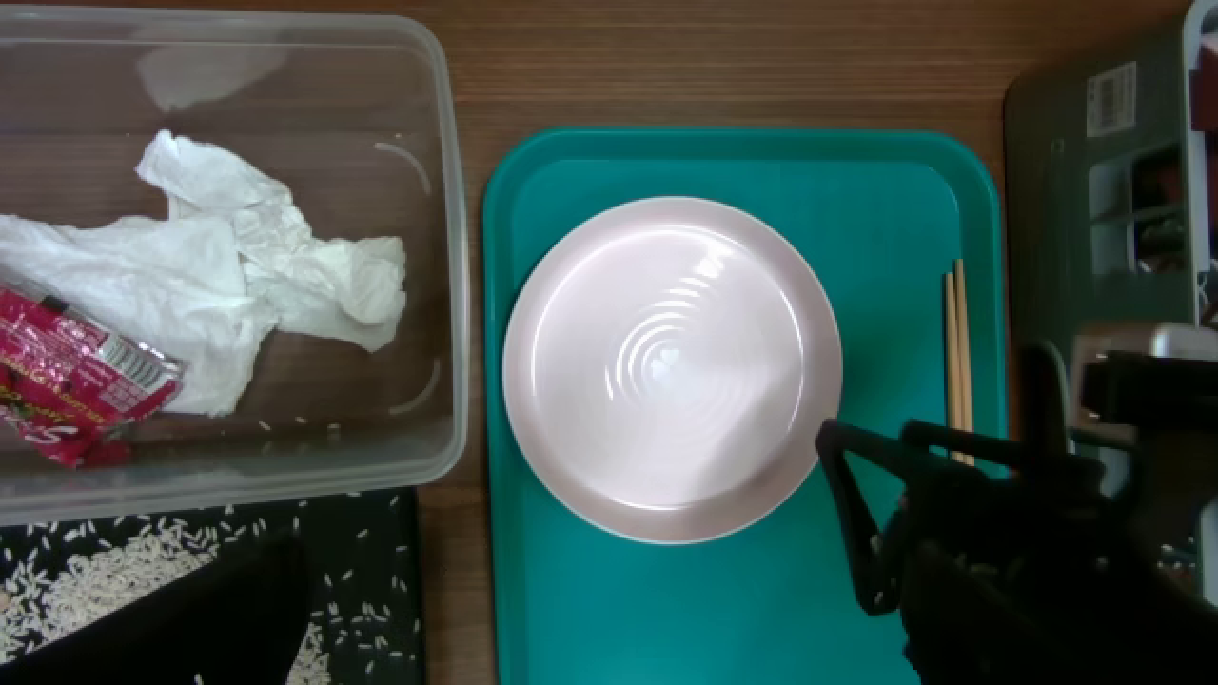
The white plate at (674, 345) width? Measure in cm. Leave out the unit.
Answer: 18.6
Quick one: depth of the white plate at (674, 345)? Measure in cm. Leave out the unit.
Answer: 34.8
